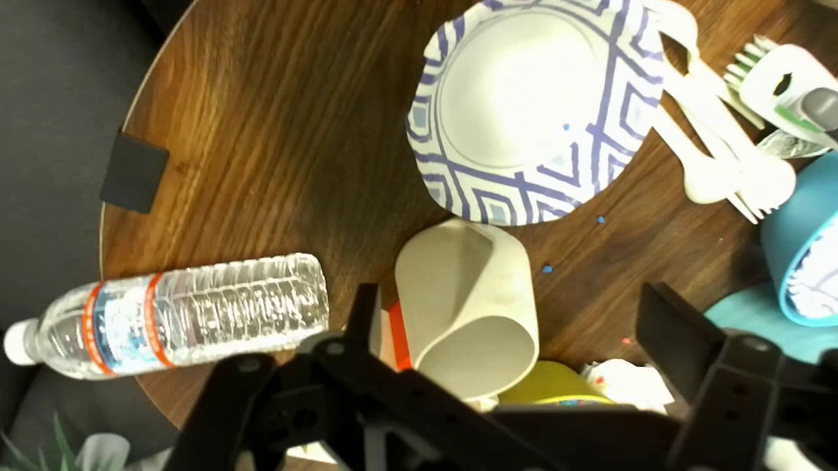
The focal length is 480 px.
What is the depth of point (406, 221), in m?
0.348
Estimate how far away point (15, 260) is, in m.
1.087
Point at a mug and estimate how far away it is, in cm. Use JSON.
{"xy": [451, 294], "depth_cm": 28.3}
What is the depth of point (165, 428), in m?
1.108
